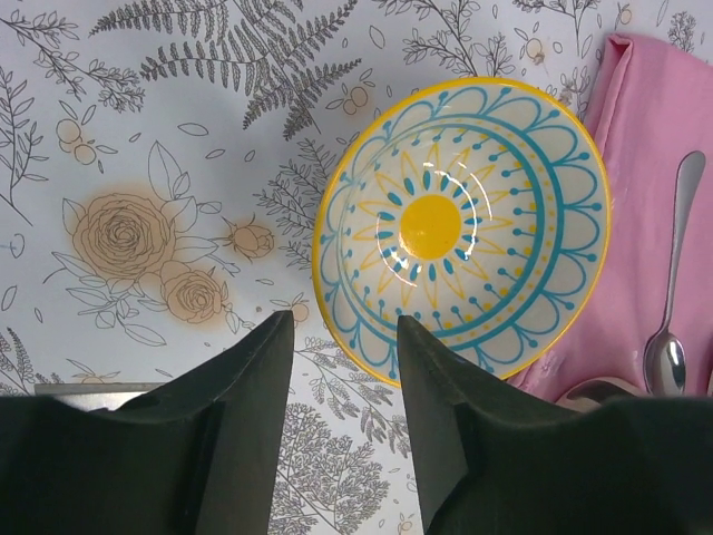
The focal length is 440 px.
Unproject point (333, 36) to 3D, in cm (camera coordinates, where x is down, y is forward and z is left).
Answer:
(-10.4, 19.2, 0.6)

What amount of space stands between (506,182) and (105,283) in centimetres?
18.7

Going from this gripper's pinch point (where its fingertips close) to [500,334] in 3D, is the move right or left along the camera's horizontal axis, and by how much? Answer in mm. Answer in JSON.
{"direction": "right", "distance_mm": 70}

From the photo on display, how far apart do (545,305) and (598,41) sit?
14.4 cm

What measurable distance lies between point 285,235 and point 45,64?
0.387 ft

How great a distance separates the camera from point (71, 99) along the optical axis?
176mm

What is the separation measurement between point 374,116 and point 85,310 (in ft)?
0.534

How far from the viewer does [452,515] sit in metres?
0.073

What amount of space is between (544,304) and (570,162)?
61 mm

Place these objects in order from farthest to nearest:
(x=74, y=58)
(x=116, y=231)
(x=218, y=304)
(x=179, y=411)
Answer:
(x=218, y=304), (x=116, y=231), (x=74, y=58), (x=179, y=411)

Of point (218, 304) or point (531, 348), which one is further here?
point (218, 304)

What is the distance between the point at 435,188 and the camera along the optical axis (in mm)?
197

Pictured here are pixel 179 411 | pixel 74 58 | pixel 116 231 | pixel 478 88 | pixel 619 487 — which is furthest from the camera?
pixel 116 231

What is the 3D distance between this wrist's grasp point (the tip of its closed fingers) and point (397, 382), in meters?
0.037

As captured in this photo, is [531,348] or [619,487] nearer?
[619,487]

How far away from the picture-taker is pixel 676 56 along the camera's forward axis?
0.737 feet

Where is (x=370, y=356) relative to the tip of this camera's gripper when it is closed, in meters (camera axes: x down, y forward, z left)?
(0.015, 0.021, -0.010)

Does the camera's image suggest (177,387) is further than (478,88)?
No

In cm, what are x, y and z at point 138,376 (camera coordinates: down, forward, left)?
(5.2, 21.6, 10.4)

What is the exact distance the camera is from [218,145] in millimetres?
194

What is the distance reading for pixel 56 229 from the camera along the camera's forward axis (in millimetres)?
188

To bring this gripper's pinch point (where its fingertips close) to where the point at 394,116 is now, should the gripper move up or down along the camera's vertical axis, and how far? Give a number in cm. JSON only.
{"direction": "up", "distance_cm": 6.9}

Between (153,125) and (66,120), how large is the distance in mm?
33

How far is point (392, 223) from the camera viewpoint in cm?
19.9

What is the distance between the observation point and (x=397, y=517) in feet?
0.936

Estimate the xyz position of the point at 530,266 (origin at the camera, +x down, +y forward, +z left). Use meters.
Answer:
(-0.002, 0.197, -0.083)

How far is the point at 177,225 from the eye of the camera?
0.200 meters
